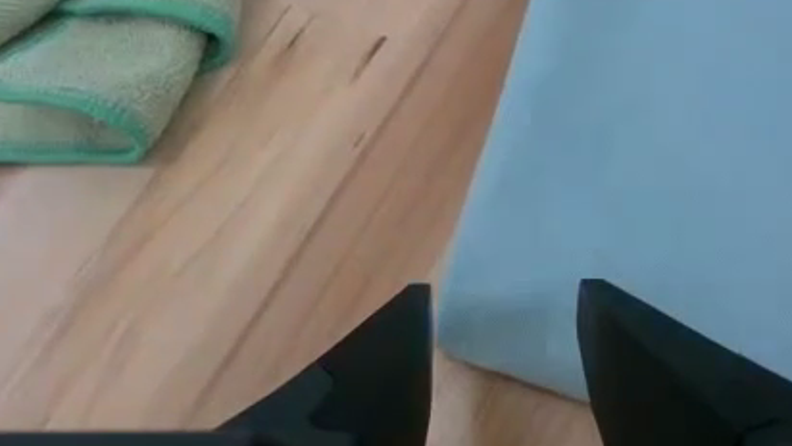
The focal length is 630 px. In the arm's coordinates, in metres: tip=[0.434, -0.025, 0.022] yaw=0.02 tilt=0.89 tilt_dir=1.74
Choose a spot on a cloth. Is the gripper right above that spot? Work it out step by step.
Cloth: at (769, 156)
Where the gripper would land: (512, 345)
Offset right in the image ≈ 0.058 m
Offset up in the image ≈ 0.036 m
Image right, in the arm's axes = (cos(yaw), sin(yaw)) = (cos(0.02), sin(0.02)) = (1.000, 0.020)
Image up, in the arm's axes = (-sin(yaw), cos(yaw)) = (-0.020, 1.000)
Move = offset right × image right + offset up × image up = 0.058 × (1.000, 0.020) + 0.036 × (-0.020, 1.000) = (0.057, 0.037) m
New position = tip + move = (0.434, -0.025) + (0.057, 0.037) = (0.491, 0.012) m
Distance to move = √(0.057² + 0.037²) = 0.068 m
Lined up (within 0.02 m)? 0.068 ≥ 0.02, so no
